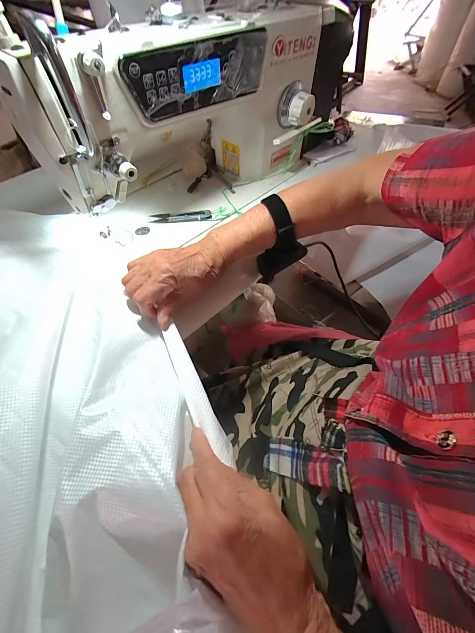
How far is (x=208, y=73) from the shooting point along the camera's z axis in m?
0.31

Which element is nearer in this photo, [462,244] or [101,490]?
[101,490]

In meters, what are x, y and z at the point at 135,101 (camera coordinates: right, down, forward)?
(-0.107, -0.225, 0.280)

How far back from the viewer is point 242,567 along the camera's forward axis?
178 mm

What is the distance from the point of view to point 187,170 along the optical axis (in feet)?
1.56

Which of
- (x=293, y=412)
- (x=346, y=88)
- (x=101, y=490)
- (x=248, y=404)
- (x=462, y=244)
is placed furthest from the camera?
(x=346, y=88)

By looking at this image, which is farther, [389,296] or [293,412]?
[389,296]

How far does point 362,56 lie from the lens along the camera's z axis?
1.39 m

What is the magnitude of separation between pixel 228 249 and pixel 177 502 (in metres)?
0.25

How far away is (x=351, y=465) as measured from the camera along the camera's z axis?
0.731ft

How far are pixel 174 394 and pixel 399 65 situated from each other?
7.628ft

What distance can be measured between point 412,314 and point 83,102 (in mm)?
385

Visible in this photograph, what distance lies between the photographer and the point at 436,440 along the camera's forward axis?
0.21m

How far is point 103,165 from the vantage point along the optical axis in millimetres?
302

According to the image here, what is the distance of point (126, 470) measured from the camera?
212 mm

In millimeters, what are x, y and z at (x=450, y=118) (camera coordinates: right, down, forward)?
(1297, -1212, 1675)

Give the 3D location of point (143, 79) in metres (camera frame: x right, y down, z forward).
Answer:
(-0.096, -0.243, 0.273)

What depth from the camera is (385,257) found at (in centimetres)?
58.6

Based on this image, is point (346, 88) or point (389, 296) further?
point (346, 88)

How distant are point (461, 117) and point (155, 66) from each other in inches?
88.25

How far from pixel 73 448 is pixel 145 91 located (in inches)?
13.65

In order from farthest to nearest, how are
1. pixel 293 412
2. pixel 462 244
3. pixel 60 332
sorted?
pixel 293 412 → pixel 60 332 → pixel 462 244

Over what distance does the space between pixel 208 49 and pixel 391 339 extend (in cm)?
36.3
